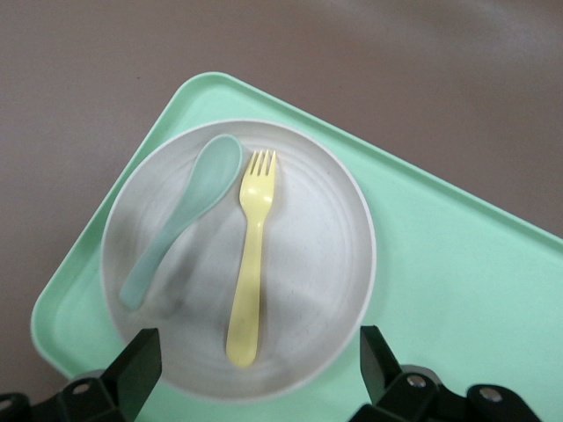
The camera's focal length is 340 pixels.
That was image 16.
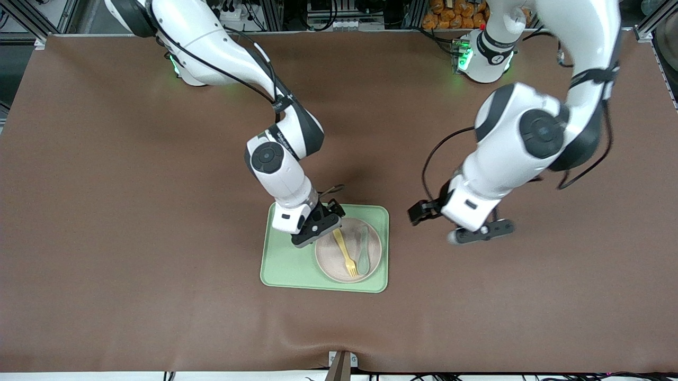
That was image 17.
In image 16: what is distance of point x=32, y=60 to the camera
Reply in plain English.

Point x=32, y=60 sits 33.1 centimeters from the camera.

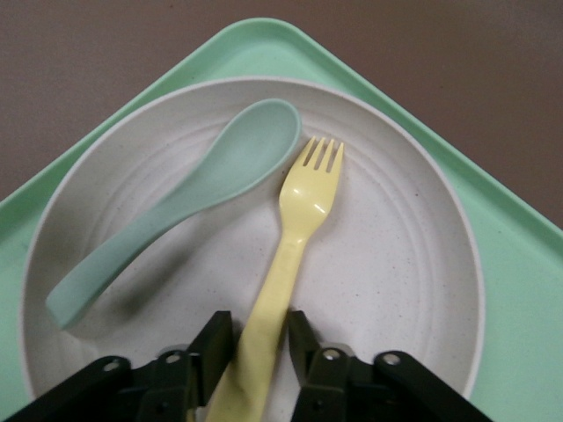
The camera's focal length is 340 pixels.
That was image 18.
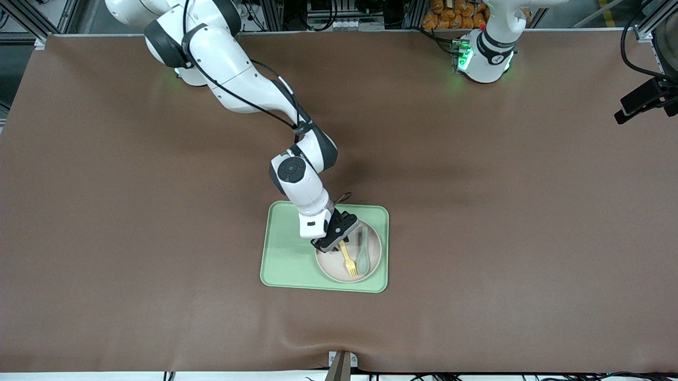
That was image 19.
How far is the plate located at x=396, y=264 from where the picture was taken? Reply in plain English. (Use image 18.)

Seen from the camera, the plate located at x=396, y=264 lies at a depth of 16.3 centimeters.

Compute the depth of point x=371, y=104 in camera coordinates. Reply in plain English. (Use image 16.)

The z-distance from the camera to point x=371, y=104 is 27.5 centimeters.

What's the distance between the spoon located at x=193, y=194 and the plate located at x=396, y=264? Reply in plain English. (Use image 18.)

Measured point to point, the spoon located at x=193, y=194 and the plate located at x=396, y=264 are 10.2 centimeters apart.

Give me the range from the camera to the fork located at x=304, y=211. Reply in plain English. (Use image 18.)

In camera coordinates, the fork located at x=304, y=211 has a depth of 16.1 centimeters.

